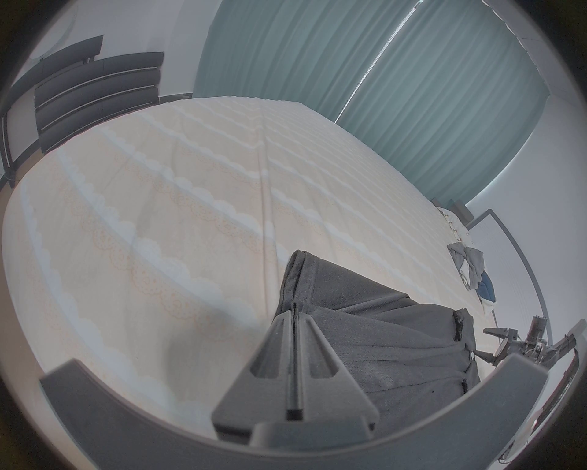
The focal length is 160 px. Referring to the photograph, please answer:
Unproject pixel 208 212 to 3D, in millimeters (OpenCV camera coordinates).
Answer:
(-83, -22, 144)

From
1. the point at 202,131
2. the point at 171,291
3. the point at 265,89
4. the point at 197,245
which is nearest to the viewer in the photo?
the point at 171,291

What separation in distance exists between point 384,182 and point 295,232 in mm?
523

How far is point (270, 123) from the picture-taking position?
373 millimetres

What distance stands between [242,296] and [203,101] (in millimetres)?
482

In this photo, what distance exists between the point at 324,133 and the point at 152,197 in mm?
630

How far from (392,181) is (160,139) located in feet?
2.644

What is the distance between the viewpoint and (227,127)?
271mm

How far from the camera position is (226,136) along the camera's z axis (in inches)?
9.77

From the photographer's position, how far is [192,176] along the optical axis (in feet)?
0.527

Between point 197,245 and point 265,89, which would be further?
point 265,89

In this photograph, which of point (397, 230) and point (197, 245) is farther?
point (397, 230)

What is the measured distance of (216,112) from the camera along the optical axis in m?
0.294

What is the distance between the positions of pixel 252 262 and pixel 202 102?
0.453 metres

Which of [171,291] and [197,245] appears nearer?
[171,291]

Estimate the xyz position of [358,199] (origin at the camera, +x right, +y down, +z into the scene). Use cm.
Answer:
(13.6, -7.5, 31.2)

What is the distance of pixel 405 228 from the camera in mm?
358

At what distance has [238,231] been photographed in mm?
147

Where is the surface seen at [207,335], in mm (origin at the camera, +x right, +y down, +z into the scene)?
(-57, 67, 86)

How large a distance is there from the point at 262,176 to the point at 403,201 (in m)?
0.552

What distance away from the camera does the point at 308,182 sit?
0.259 meters

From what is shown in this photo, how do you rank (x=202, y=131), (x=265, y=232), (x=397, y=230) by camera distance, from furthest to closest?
(x=397, y=230) > (x=202, y=131) > (x=265, y=232)

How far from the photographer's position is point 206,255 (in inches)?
4.70
